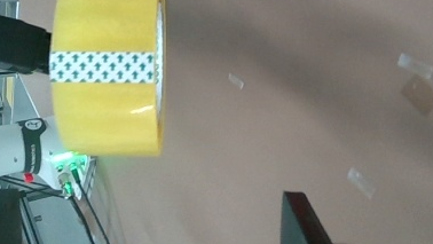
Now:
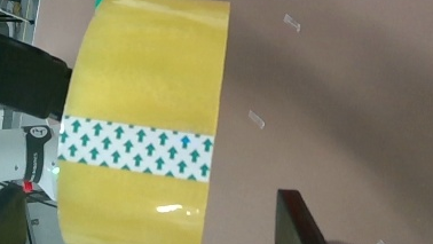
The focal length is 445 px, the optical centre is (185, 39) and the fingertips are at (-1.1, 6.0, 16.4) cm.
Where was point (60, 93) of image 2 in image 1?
[43, 50]
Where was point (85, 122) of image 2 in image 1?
[66, 54]
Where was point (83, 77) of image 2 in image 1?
[60, 25]
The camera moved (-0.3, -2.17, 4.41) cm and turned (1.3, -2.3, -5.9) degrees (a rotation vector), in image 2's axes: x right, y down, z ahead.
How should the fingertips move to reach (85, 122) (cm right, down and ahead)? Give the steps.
In image 1: (66, 54)
Lens distortion: small
With the camera's turn undone = (66, 54) rotated by (-1.3, 2.3, 5.9) degrees = (83, 53)
Shift in y = 53 - 122 = -69 px
Pixels from centre = 53 - 39 = 14 px
Depth = (focal length * move down - pixels from centre * move ahead) / shift = (445 * (-2.17) - 14 * 4.41) / (-69) = (-965.65 - 61.74) / (-69) = -1027.39 / (-69) = 14.9 cm
Right of the camera = (x - centre x) * depth / focal length = (85 - 185) * 14.9 / 445 = -3.3 cm
Down from the camera = (y - centre y) * depth / focal length = (122 - 39) * 14.9 / 445 = 2.8 cm
Offset = (right, down, depth) - fingertips = (-3.3, 2.8, 14.9) - (-1.1, 6.0, 16.4) = (-2.2, -3.2, -1.5) cm
Would the fingertips close on that exact spot? no
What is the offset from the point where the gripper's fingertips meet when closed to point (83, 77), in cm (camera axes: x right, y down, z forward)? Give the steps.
In image 1: (60, 25)
Lens distortion: small
With the camera's turn undone = (60, 25) rotated by (-1.3, 2.3, 5.9) degrees = (81, 23)
Shift in y = 23 - 77 = -54 px
Pixels from centre = 23 - 39 = -16 px
Depth = (focal length * move down - pixels from centre * move ahead) / shift = (445 * (-2.17) - (-16) * 4.41) / (-54) = (-965.65 - (-70.56)) / (-54) = -895.09 / (-54) = 16.6 cm
Right of the camera = (x - centre x) * depth / focal length = (83 - 185) * 16.6 / 445 = -3.8 cm
Down from the camera = (y - centre y) * depth / focal length = (77 - 39) * 16.6 / 445 = 1.4 cm
Offset = (right, down, depth) - fingertips = (-3.8, 1.4, 16.6) - (-1.1, 6.0, 16.4) = (-2.7, -4.6, 0.2) cm
Would the fingertips close on that exact spot? no
